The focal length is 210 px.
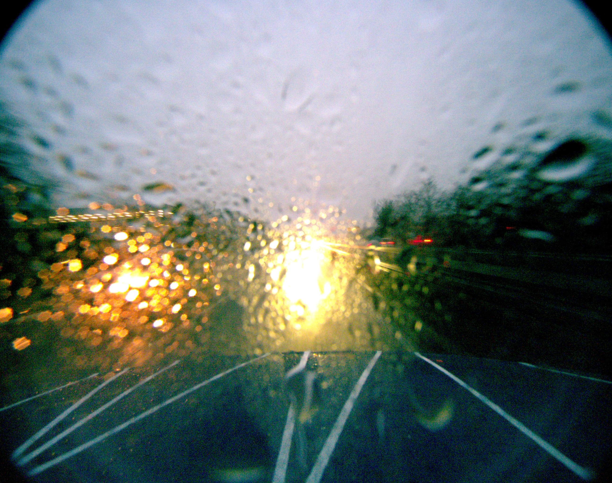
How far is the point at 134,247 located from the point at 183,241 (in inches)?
636

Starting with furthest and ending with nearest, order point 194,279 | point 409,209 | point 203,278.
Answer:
point 409,209
point 203,278
point 194,279

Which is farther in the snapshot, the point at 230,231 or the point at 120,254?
the point at 230,231

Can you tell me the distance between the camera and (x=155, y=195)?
28.3 meters

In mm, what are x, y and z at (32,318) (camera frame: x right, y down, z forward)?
(-6775, 1829, 5309)

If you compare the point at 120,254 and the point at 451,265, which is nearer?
the point at 451,265

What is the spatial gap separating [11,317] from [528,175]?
1421 inches

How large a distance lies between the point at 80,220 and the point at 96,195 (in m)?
2.93

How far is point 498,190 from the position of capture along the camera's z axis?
2345cm

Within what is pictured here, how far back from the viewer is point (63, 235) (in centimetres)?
1653

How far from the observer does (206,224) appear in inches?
1575

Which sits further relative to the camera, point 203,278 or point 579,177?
point 579,177

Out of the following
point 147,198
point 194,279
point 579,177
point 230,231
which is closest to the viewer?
point 194,279

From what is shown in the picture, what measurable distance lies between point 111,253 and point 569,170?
40114mm

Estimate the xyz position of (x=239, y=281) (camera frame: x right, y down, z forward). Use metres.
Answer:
(-3.01, 1.67, 9.59)

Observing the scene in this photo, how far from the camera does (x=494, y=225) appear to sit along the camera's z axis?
24268 mm

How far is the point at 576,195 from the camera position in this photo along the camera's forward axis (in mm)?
16986

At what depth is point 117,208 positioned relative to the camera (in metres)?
21.8

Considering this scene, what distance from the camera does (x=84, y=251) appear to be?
58.0ft

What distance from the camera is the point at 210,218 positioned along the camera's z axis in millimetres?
41587

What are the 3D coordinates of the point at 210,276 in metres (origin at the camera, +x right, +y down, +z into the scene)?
(-3.87, 1.28, 8.57)

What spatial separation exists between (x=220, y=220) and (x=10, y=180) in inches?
1328

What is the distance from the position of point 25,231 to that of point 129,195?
46.2 feet
